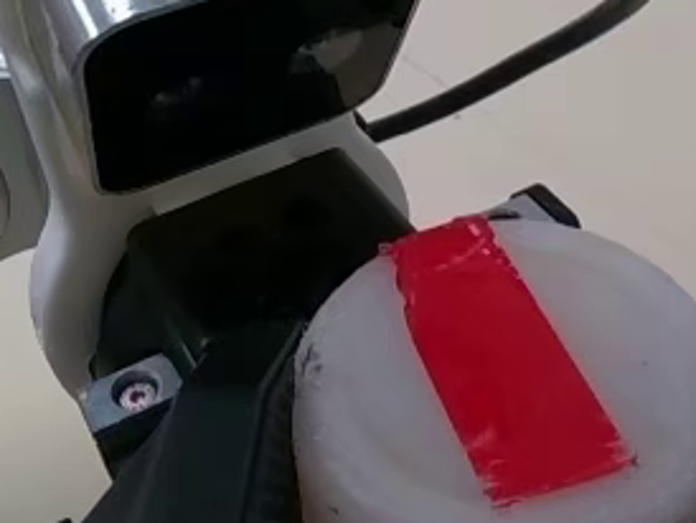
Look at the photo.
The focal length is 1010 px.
Of the spot at pixel 118,303 and the spot at pixel 567,308, which is a longer way from the camera? Answer: spot at pixel 118,303
Please tell me the depth of the white cap at pixel 506,387 as seen from the camera. (in meters) Number only. Answer: 0.083
In this picture, how far from the camera is the spot at pixel 356,92 in meters? Number only. Answer: 0.145
Measured from the camera, is the spot at pixel 476,445 farther than the spot at pixel 290,74? Answer: Nope
